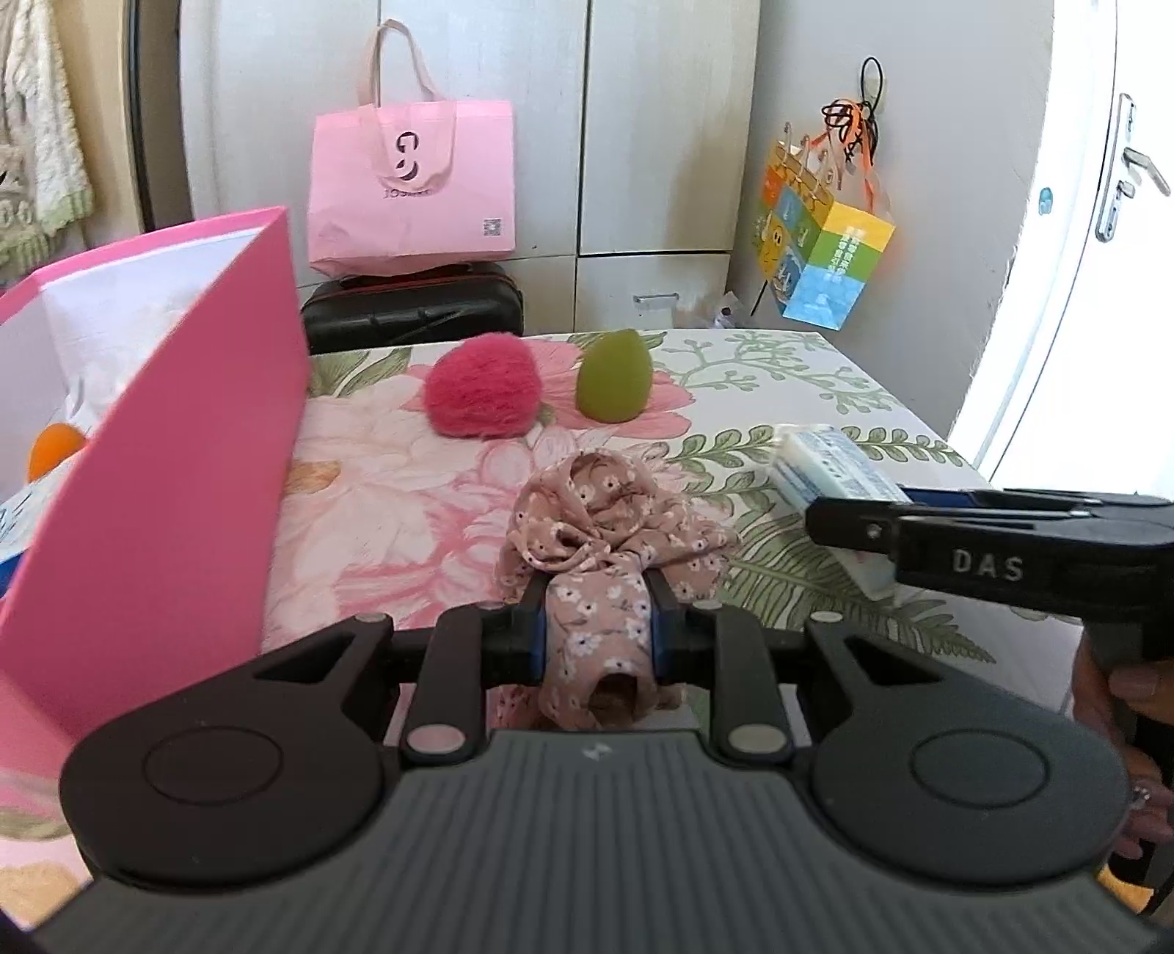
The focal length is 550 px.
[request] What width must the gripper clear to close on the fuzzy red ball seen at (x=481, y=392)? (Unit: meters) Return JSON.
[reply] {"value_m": 0.060}
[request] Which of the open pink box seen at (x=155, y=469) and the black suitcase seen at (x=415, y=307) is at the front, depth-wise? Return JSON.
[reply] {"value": "open pink box"}
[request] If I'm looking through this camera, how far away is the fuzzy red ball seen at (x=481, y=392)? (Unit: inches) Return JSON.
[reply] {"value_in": 10.3}
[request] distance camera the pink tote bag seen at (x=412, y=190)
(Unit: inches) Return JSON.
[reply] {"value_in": 27.9}
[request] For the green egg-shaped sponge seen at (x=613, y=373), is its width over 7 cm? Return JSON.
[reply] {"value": false}
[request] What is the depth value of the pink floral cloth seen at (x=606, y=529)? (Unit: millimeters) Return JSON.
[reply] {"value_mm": 155}
